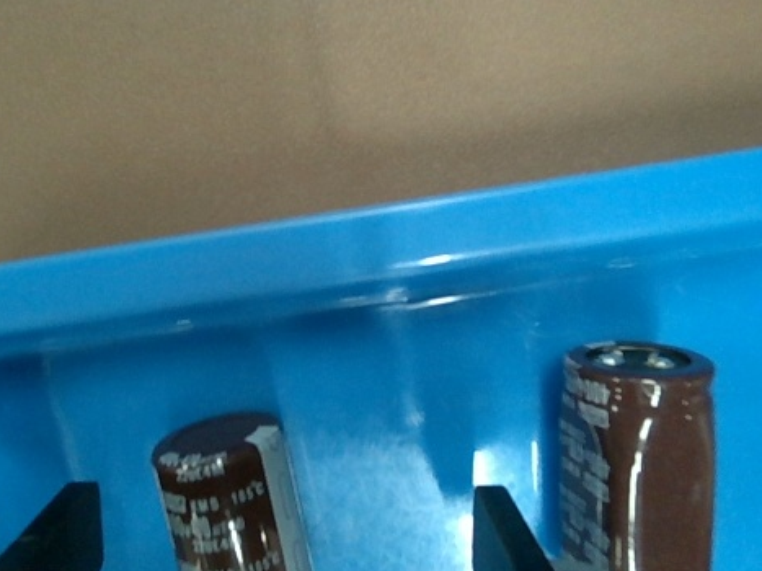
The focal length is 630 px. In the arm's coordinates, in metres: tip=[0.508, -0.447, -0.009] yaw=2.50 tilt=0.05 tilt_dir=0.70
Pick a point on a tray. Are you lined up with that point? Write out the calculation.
Tray: at (289, 250)
Where the gripper would land: (286, 520)
Offset right in the image ≈ 0.005 m
Offset up in the image ≈ 0.074 m
Image right, in the arm's axes = (cos(yaw), sin(yaw)) = (cos(2.50), sin(2.50)) = (-0.801, 0.598)
Image up, in the arm's axes = (-sin(yaw), cos(yaw)) = (-0.598, -0.801)
Move = offset right × image right + offset up × image up = 0.005 × (-0.801, 0.598) + 0.074 × (-0.598, -0.801) = (-0.048, -0.056) m
Goal = tip + move = (0.508, -0.447) + (-0.048, -0.056) = (0.460, -0.503) m
Distance to move = √((-0.048)² + (-0.056)²) = 0.074 m
Lined up (within 0.02 m)? 0.074 ≥ 0.02, so no
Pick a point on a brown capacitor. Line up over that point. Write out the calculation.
Brown capacitor: at (227, 535)
Where the gripper would land: (286, 520)
Offset right in the image ≈ -0.010 m
Offset up in the image ≈ 0.015 m, after correcting for the viewing angle (in raw pixels, the point is below the landing spot)
Image right, in the arm's axes = (cos(yaw), sin(yaw)) = (cos(2.50), sin(2.50)) = (-0.801, 0.598)
Image up, in the arm's axes = (-sin(yaw), cos(yaw)) = (-0.598, -0.801)
Move = offset right × image right + offset up × image up = -0.010 × (-0.801, 0.598) + 0.015 × (-0.598, -0.801) = (-0.001, -0.018) m
Goal = tip + move = (0.508, -0.447) + (-0.001, -0.018) = (0.507, -0.465) m
Distance to move = √((-0.001)² + (-0.018)²) = 0.018 m
Lined up before the move (within 0.02 m)? 0.018 < 0.02, so yes
